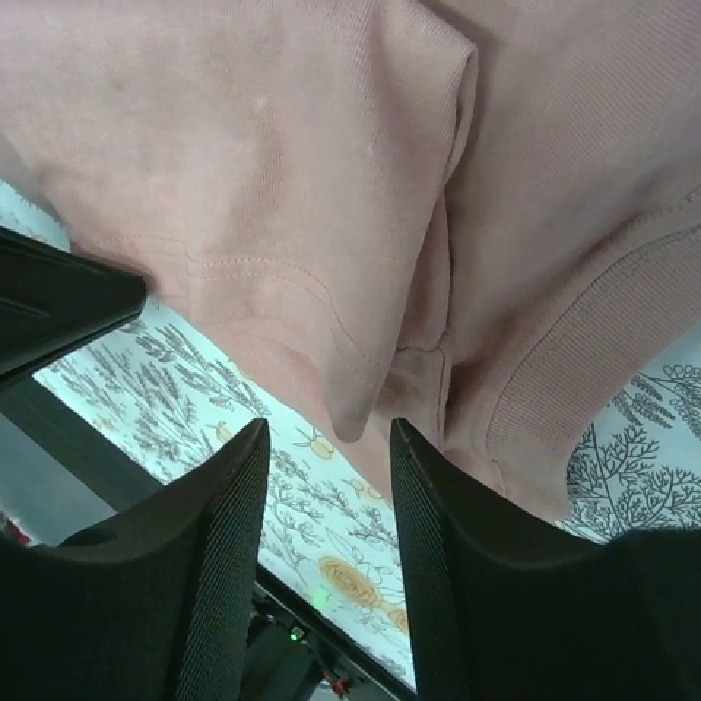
The pink cloth near (x=444, y=215) within 10 centimetres of the fingers' ends? -> yep
